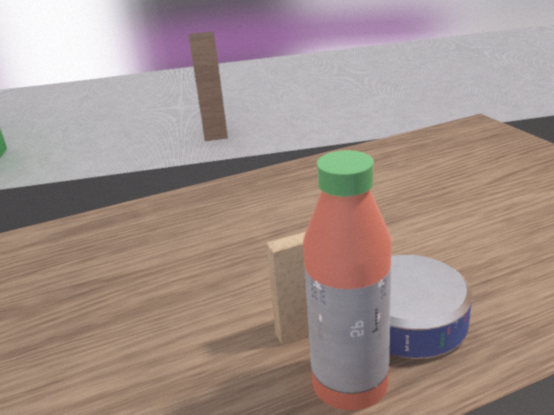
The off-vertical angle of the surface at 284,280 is 0 degrees.
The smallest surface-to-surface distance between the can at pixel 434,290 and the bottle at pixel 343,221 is 0.7 centimetres.
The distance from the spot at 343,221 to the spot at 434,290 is 13.7 centimetres.
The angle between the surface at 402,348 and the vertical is 0 degrees.
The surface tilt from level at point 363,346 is 90 degrees.
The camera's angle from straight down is 61 degrees.
